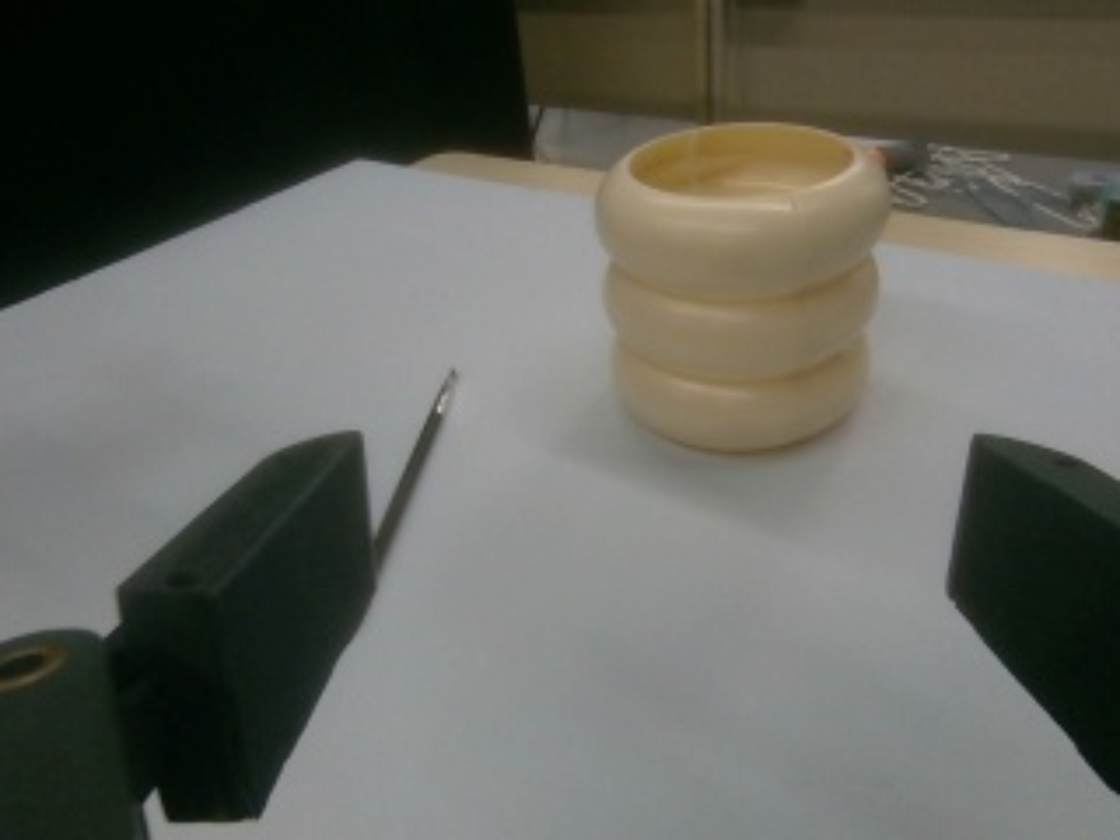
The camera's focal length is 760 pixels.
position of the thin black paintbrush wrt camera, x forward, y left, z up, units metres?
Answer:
(0.308, 0.070, -0.018)
